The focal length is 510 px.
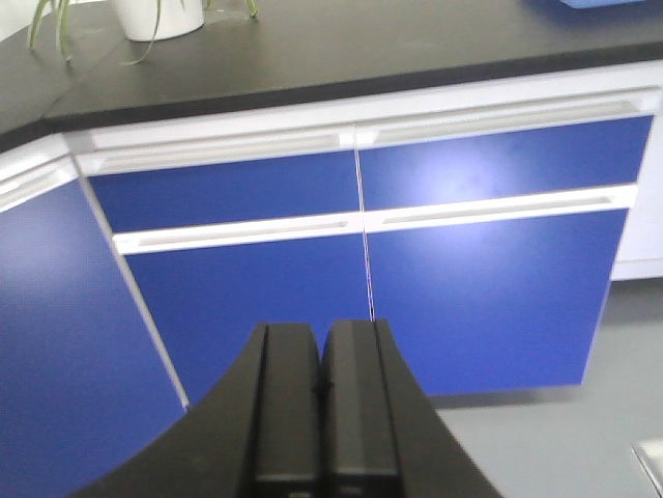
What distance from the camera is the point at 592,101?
25.45 inches

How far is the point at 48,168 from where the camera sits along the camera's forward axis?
0.681m

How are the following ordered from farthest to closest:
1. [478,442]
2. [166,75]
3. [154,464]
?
[478,442] → [166,75] → [154,464]

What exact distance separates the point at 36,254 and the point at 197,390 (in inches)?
17.27

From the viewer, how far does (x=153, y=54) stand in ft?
2.613

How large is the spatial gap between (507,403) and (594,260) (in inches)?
17.17

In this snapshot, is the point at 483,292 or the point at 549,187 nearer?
the point at 549,187

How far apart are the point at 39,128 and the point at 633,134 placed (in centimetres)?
77.7

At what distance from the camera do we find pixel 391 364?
0.098 m

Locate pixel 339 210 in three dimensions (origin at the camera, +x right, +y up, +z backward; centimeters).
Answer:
(2.6, 2.7, -75.7)

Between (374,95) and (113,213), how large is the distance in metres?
0.422

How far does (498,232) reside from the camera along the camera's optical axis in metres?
0.782

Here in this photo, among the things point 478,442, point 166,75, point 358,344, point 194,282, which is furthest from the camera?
point 478,442

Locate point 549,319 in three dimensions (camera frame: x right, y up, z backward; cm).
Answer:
(39.9, -15.9, -89.8)

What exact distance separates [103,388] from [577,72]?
0.874 metres

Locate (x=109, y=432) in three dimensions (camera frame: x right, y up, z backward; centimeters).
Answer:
(-39.0, -37.3, -93.3)

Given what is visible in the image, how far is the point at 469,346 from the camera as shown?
936mm

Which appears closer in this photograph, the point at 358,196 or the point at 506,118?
the point at 506,118

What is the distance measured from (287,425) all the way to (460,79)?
600 millimetres

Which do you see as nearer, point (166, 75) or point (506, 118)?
point (506, 118)

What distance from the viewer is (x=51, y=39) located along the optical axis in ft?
3.132

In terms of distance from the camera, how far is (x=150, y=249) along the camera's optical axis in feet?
2.615

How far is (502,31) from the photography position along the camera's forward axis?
0.680 m
